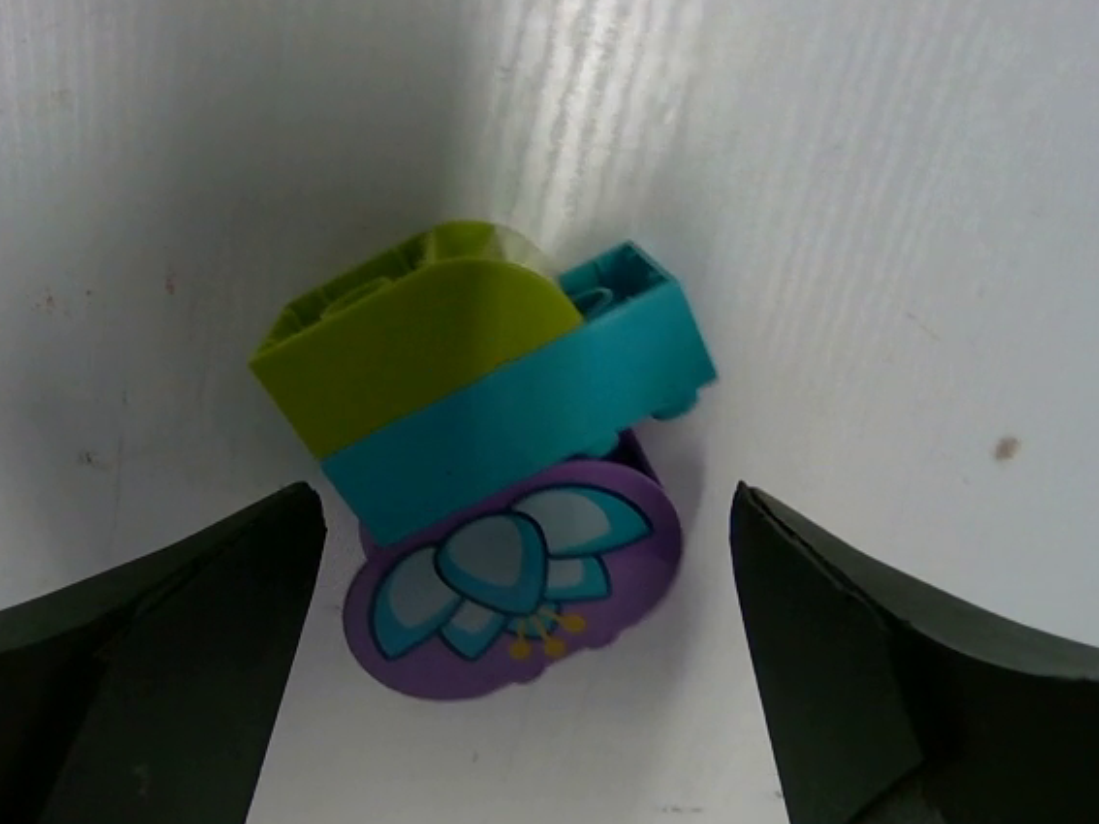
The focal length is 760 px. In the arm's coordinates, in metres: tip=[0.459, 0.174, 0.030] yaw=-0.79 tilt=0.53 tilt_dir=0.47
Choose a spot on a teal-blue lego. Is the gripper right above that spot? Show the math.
Teal-blue lego: at (636, 363)
Where the gripper would land: (524, 499)
Error right in the image ≈ 0.015 m
Error up in the image ≈ 0.034 m
Image right, in the arm's axes = (cos(yaw), sin(yaw)) = (cos(-0.79), sin(-0.79)) = (0.704, -0.710)
Image up, in the arm's axes = (-sin(yaw), cos(yaw)) = (0.710, 0.704)
Move = error right · image right + error up · image up = 0.015 · (0.704, -0.710) + 0.034 · (0.710, 0.704) = (0.035, 0.013) m
Target = tip + move = (0.459, 0.174) + (0.035, 0.013) = (0.494, 0.187) m
Length of the move = √(0.035² + 0.013²) = 0.037 m
Lined up (within 0.02 m)? 0.037 ≥ 0.02, so no
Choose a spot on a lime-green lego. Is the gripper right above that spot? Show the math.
Lime-green lego: at (450, 305)
Where the gripper would land: (524, 499)
Error right in the image ≈ -0.013 m
Error up in the image ≈ 0.044 m
Image right, in the arm's axes = (cos(yaw), sin(yaw)) = (cos(-0.79), sin(-0.79)) = (0.704, -0.710)
Image up, in the arm's axes = (-sin(yaw), cos(yaw)) = (0.710, 0.704)
Move = error right · image right + error up · image up = -0.013 · (0.704, -0.710) + 0.044 · (0.710, 0.704) = (0.022, 0.040) m
Target = tip + move = (0.459, 0.174) + (0.022, 0.040) = (0.481, 0.214) m
Length of the move = √(0.022² + 0.040²) = 0.046 m
Lined up (within 0.02 m)? 0.046 ≥ 0.02, so no
